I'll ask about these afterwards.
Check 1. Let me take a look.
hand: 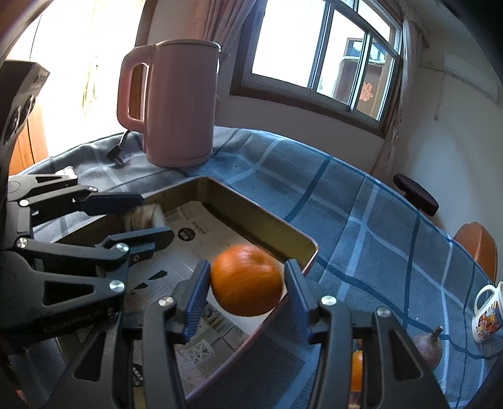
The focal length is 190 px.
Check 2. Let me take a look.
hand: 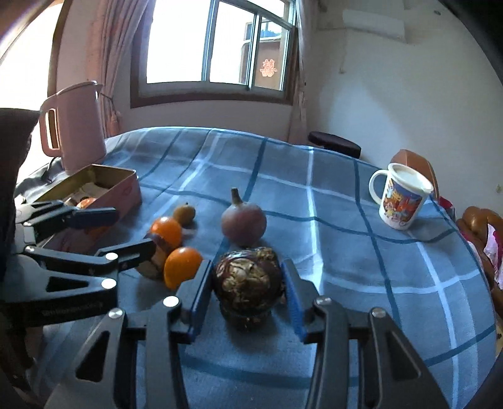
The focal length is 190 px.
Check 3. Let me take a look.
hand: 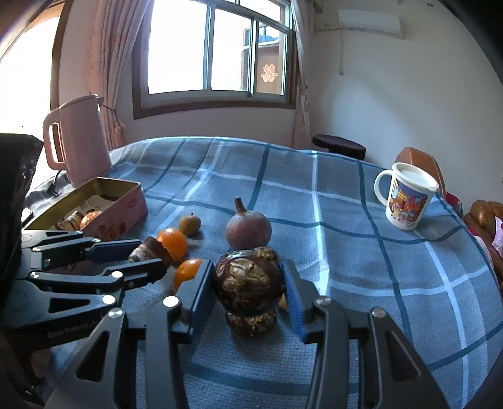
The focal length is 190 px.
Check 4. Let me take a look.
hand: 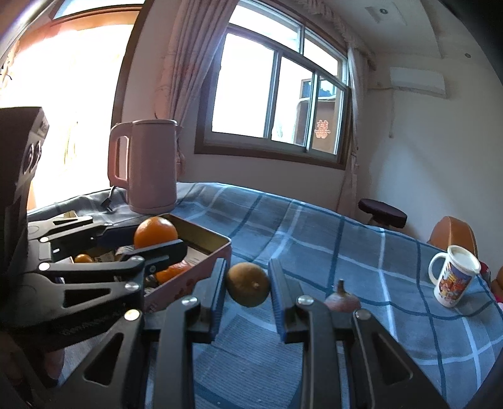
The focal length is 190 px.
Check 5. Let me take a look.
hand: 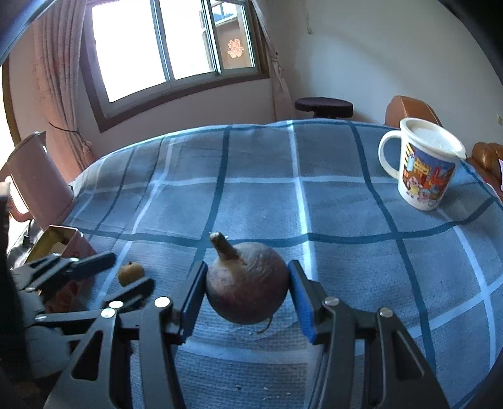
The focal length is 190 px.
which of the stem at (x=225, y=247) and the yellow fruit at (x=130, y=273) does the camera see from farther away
the yellow fruit
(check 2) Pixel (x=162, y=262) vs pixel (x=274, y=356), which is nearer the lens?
pixel (x=274, y=356)
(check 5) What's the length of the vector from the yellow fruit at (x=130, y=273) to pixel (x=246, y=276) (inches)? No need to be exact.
5 inches
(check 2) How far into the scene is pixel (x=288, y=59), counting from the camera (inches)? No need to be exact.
66 inches
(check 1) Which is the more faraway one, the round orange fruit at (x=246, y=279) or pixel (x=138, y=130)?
pixel (x=138, y=130)
